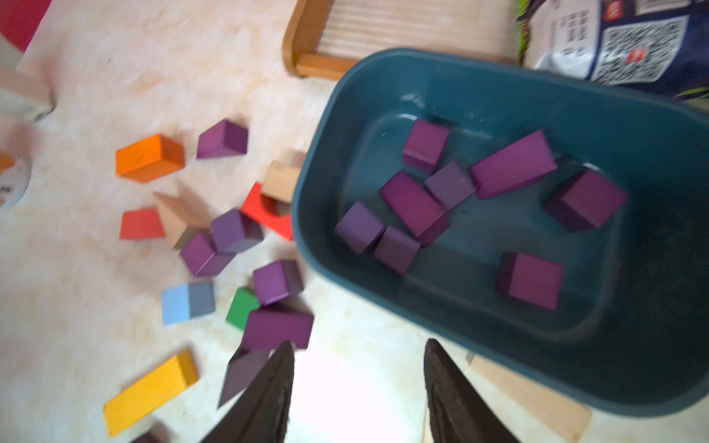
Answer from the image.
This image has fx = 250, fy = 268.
Question: Determine the lateral and vertical displacement of the end effector required to align it with the long yellow block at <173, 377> in the gripper frame. Measure in m.
Answer: left 0.168 and down 0.139

Question: Tell me how much farther the gripper must advance to line up with the long yellow block. Measure in m. Just the number.
Answer: 0.076

Question: Fingers closer to the purple cube at <518, 165> or the purple brick at <417, 208>?
Answer: purple brick

